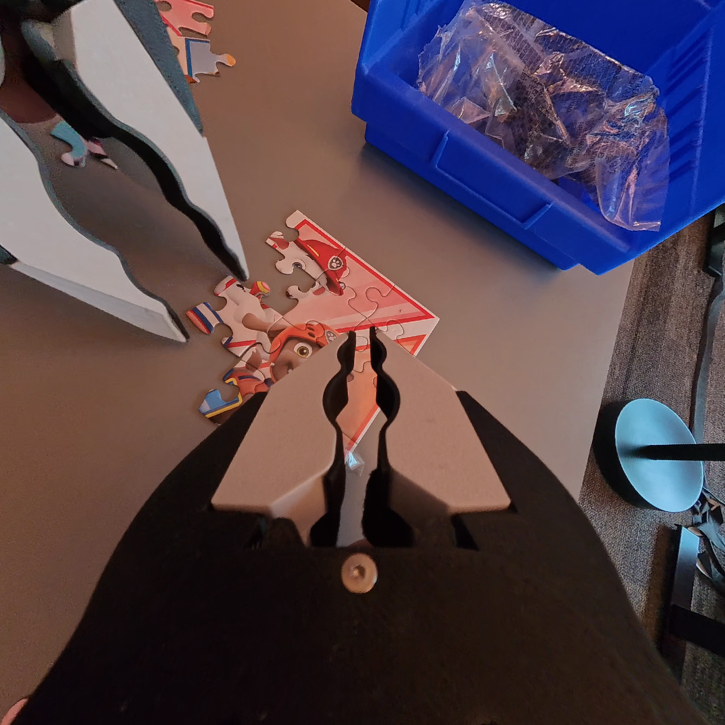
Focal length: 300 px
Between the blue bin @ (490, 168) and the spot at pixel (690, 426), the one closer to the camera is the blue bin @ (490, 168).
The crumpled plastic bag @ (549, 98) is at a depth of 0.181 m.
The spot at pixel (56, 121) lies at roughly 0.176 m from the camera.
